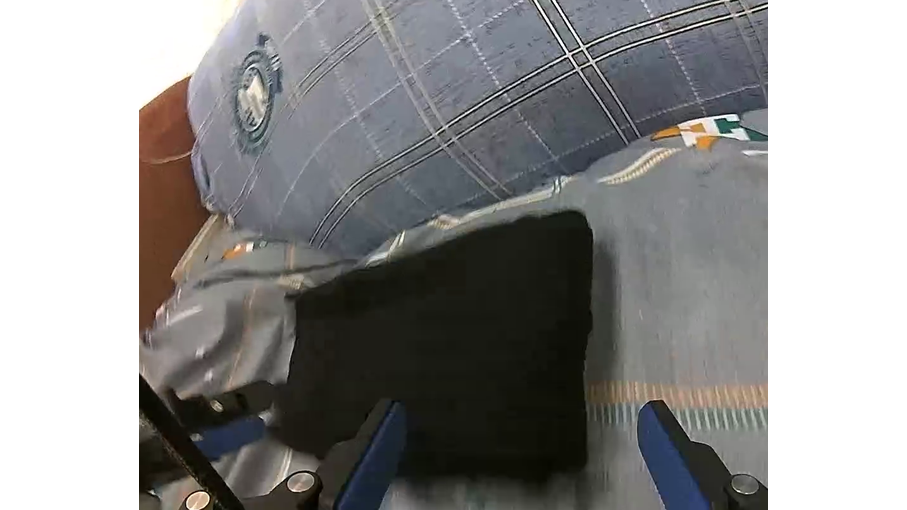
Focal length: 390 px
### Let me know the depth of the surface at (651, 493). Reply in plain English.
The surface at (651, 493) is at a depth of 11.8 centimeters.

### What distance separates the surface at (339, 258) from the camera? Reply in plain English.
Measured from the camera, the surface at (339, 258) is 56.2 centimeters away.

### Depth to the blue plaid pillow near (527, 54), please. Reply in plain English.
The blue plaid pillow near (527, 54) lies at roughly 33.0 centimeters from the camera.

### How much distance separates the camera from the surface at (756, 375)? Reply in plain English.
The estimated depth of the surface at (756, 375) from the camera is 12.1 centimeters.

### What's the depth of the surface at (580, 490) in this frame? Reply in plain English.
The camera sees the surface at (580, 490) at a depth of 13.7 centimeters.

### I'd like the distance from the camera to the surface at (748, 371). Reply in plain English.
From the viewpoint of this photo, the surface at (748, 371) is 12.5 centimeters away.

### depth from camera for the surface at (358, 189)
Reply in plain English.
The range from the camera to the surface at (358, 189) is 47.6 centimeters.

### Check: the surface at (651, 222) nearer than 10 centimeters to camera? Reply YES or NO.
NO

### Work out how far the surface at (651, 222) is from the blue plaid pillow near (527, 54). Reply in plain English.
The straight-line distance between the surface at (651, 222) and the blue plaid pillow near (527, 54) is 20.8 centimeters.

